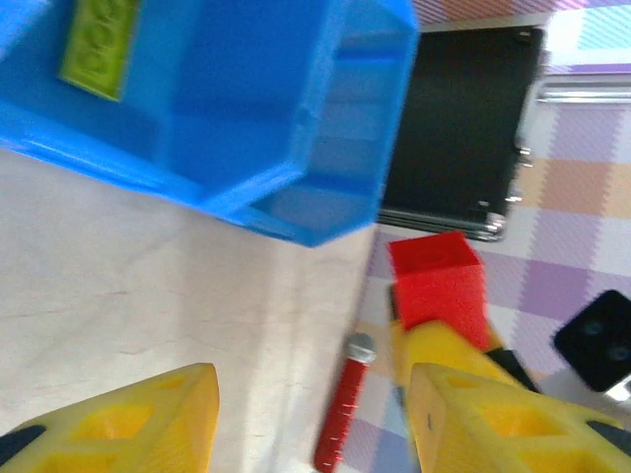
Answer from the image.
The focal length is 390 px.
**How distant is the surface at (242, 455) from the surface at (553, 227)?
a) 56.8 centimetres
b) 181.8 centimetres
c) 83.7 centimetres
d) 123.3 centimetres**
a

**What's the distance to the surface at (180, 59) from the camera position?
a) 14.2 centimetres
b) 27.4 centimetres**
b

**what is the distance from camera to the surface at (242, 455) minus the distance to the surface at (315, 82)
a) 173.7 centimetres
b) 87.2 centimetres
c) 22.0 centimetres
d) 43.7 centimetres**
c

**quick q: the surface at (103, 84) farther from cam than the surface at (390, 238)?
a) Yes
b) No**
b

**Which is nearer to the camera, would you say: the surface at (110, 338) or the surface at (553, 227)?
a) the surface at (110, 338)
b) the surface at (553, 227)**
a

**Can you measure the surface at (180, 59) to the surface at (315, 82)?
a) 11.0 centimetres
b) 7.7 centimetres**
a

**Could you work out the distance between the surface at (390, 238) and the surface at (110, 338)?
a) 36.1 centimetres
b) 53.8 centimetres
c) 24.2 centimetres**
b

